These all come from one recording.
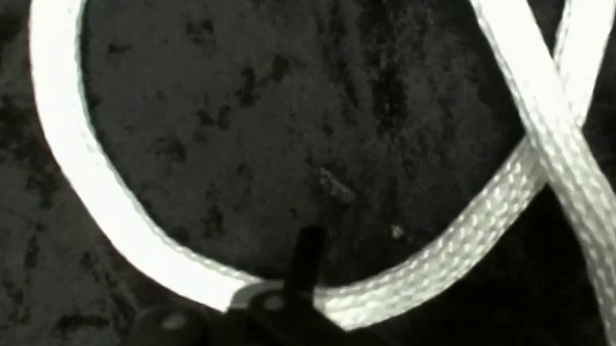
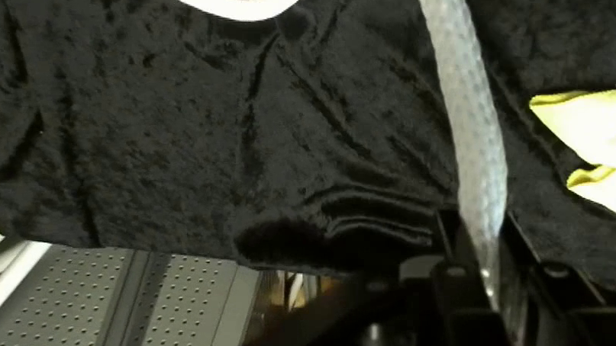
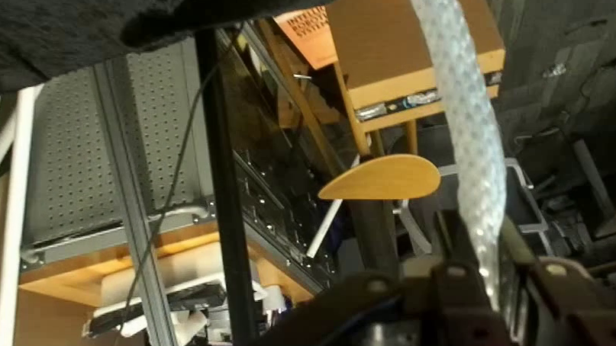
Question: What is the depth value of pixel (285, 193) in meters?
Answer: approximately 2.160 m

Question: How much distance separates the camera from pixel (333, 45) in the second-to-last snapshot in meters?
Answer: approximately 0.355 m

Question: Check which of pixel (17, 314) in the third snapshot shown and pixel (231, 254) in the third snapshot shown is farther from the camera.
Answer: pixel (17, 314) in the third snapshot shown

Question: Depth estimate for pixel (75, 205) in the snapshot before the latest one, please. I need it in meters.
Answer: approximately 0.505 m

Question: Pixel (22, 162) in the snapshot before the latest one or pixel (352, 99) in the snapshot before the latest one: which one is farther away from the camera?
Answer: pixel (22, 162) in the snapshot before the latest one

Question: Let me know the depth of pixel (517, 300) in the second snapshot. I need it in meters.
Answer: approximately 0.132 m

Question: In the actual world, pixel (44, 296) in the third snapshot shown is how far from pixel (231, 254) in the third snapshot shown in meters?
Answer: approximately 1.188 m

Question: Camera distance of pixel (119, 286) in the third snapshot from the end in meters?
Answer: approximately 0.195 m

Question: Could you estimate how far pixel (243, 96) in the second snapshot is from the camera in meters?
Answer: approximately 0.394 m

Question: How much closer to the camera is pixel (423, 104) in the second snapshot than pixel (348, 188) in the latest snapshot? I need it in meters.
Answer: 1.337 m

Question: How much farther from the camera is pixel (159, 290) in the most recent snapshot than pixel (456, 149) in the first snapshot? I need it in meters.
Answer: 1.085 m

